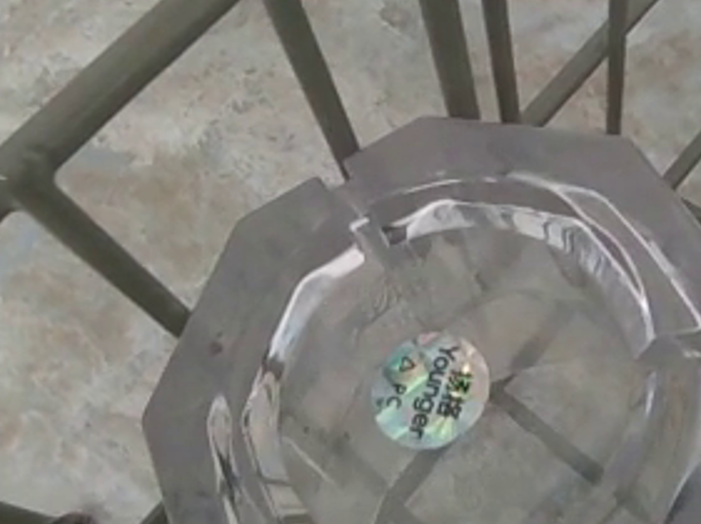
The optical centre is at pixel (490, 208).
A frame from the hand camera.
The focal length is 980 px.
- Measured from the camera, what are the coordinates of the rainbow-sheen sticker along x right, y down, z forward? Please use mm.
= (-7, 19, 104)
